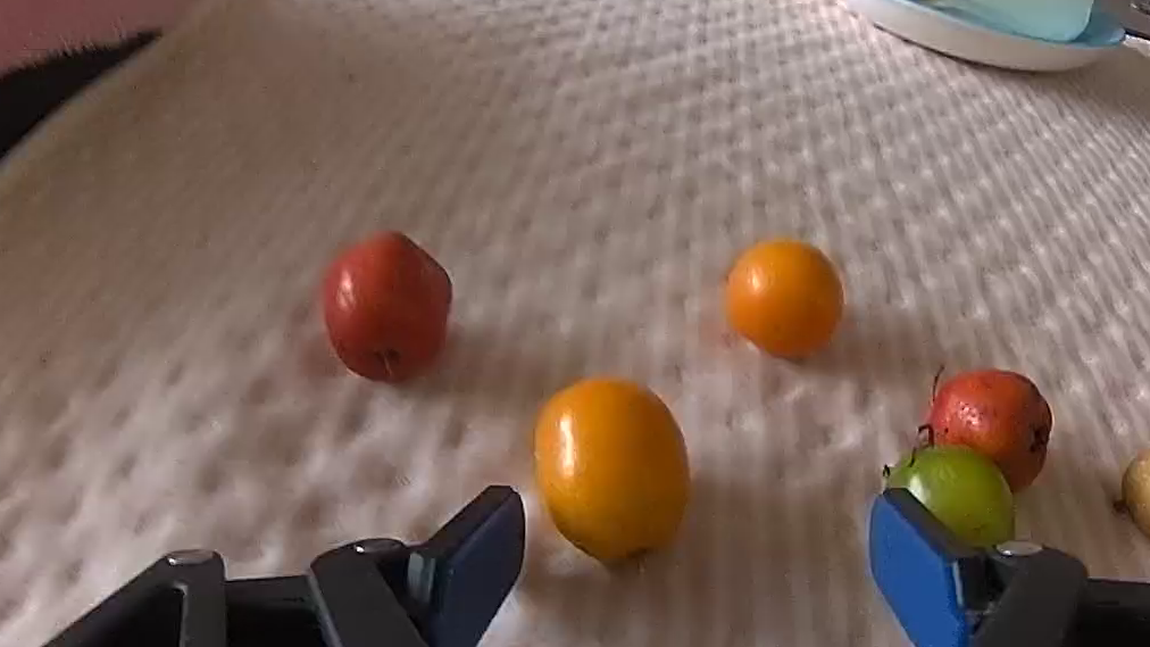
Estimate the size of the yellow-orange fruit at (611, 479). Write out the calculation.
Actual size ~ 3.7 cm
Opposite edges: (607, 377), (616, 563)
Size in pixels = sqrt((616 - 607)**2 + (563 - 377)**2) = 186 px
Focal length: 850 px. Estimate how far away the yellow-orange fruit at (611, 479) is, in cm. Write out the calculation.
Distance = focal length * actual size / size in pixels = 850 * 3.7 / 186 = 16.9 cm
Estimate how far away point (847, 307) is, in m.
0.250
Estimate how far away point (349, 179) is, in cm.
26.6
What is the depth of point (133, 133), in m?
0.274
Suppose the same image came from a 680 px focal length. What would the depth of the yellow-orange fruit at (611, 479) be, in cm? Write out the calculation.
Distance = focal length * actual size / size in pixels = 680 * 3.7 / 186 = 13.5 cm
